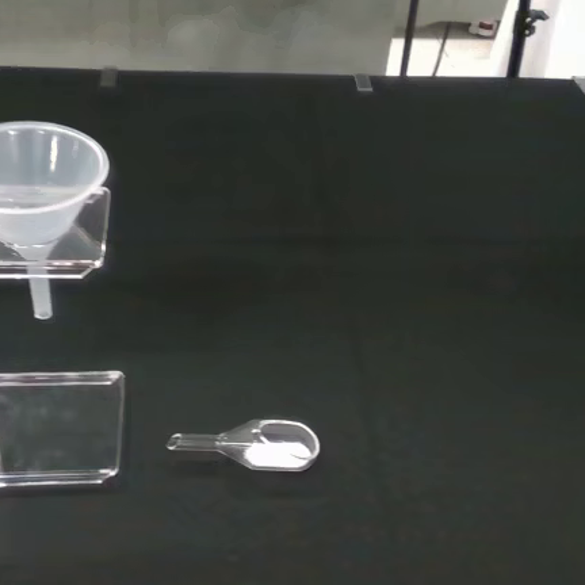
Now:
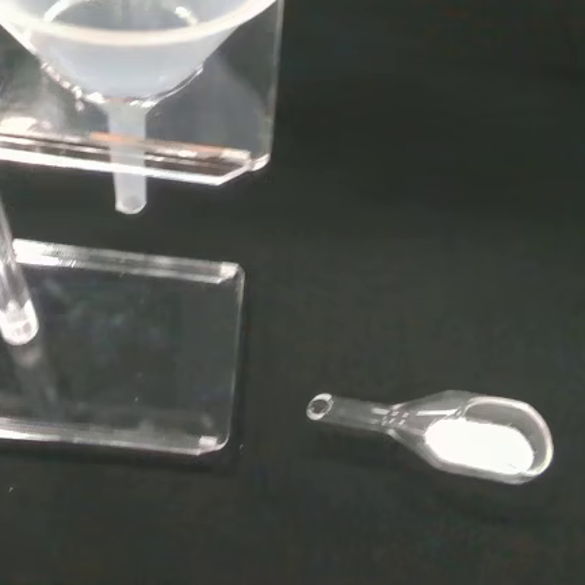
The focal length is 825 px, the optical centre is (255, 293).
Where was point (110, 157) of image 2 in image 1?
[27, 271]
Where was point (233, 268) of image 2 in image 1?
[117, 374]
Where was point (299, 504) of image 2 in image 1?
[166, 502]
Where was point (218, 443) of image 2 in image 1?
[111, 471]
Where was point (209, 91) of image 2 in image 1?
[73, 240]
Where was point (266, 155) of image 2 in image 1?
[100, 260]
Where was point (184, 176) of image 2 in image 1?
[65, 276]
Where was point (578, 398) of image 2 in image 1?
[340, 424]
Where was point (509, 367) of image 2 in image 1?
[297, 412]
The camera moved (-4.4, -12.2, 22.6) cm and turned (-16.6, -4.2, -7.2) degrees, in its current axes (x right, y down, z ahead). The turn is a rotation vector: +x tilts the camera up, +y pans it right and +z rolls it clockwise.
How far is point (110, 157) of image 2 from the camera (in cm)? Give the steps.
In image 1: (27, 271)
Lens distortion: small
With the camera's turn undone = (27, 271) rotated by (16.6, 4.2, 7.2) degrees = (100, 0)
Parallax in y = 0 - 157 = -157 px
Pixels from centre = 0 - 293 = -293 px
Depth = (focal length * move down - pixels from centre * move ahead) / parallax = (825 * (-12.2) - (-293) * 22.6) / (-157) = (-10065 - (-6621.8)) / (-157) = -3443.2 / (-157) = 21.9 cm
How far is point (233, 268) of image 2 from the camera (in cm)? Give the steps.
In image 1: (117, 374)
Lens distortion: small
With the camera's turn undone = (117, 374) rotated by (16.6, 4.2, 7.2) degrees = (183, 119)
Parallax in y = 119 - 268 = -149 px
Pixels from centre = 119 - 293 = -174 px
Depth = (focal length * move down - pixels from centre * move ahead) / parallax = (825 * (-12.2) - (-174) * 22.6) / (-149) = (-10065 - (-3932.4)) / (-149) = -6132.6 / (-149) = 41.2 cm
